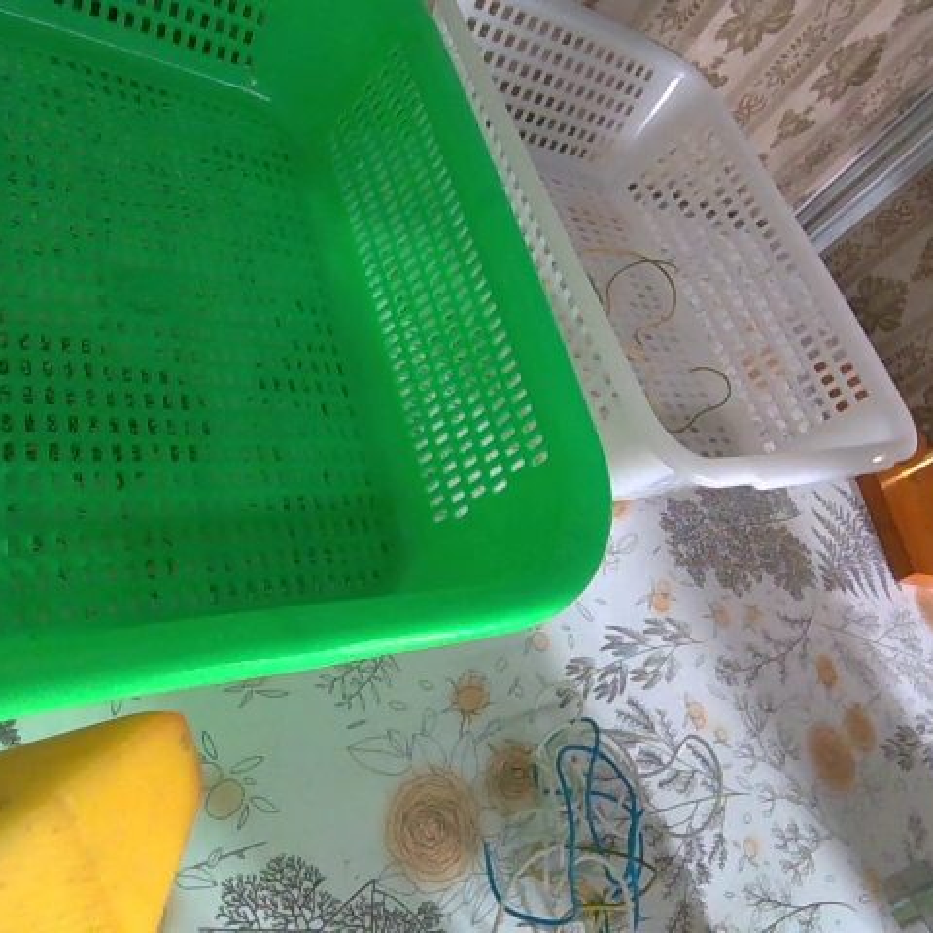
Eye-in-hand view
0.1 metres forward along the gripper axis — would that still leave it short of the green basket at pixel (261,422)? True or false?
true
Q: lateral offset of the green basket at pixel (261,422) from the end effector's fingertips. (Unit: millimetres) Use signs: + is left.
130
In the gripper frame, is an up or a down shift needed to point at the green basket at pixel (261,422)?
down
